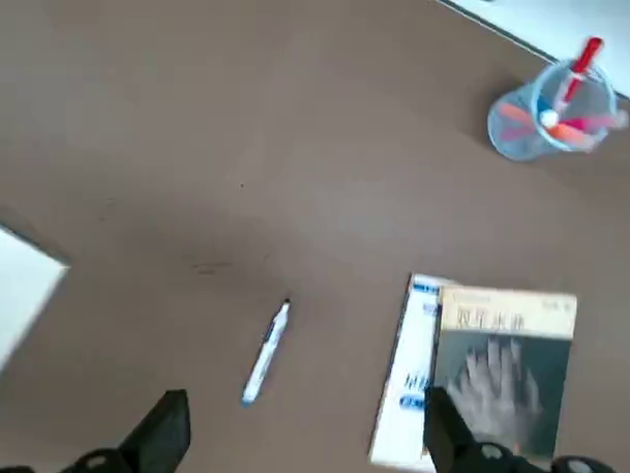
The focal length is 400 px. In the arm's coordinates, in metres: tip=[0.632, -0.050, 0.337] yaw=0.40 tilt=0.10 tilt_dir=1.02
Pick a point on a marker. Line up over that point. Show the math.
Marker: pixel (279, 321)
Going straight down, the gripper lands at: (303, 280)
Gap right in the picture ≈ -0.029 m
Gap up in the picture ≈ -0.048 m
Picture right, in the arm's axes = (cos(yaw), sin(yaw)) = (cos(0.40), sin(0.40)) = (0.921, 0.389)
Picture up, in the arm's axes = (-sin(yaw), cos(yaw)) = (-0.389, 0.921)
Move = gap right · picture right + gap up · picture up = -0.029 · (0.921, 0.389) + (-0.048) · (-0.389, 0.921) = (-0.008, -0.055) m
New position = tip + move = (0.632, -0.050) + (-0.008, -0.055) = (0.624, -0.105) m
Distance to move = √((-0.008)² + (-0.055)²) = 0.056 m
Lined up to begin with (within 0.02 m)? 0.056 ≥ 0.02, so no
